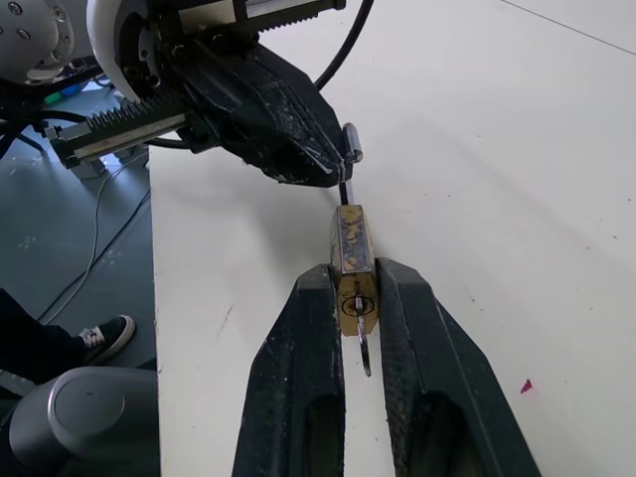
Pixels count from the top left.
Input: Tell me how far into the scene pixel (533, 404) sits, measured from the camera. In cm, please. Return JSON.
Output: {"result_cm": 15.4}
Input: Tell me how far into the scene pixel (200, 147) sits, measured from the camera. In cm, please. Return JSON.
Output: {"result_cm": 14.2}
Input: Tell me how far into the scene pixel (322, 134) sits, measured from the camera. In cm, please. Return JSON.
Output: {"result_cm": 10.7}
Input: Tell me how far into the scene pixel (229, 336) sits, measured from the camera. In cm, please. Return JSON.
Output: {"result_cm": 20.0}
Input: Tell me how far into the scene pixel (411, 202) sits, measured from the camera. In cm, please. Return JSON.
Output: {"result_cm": 23.4}
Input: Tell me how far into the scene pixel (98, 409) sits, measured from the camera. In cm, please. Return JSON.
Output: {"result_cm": 33.0}
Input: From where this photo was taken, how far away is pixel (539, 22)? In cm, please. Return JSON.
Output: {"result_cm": 32.8}
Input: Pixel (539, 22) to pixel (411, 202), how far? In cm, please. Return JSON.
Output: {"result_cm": 22.8}
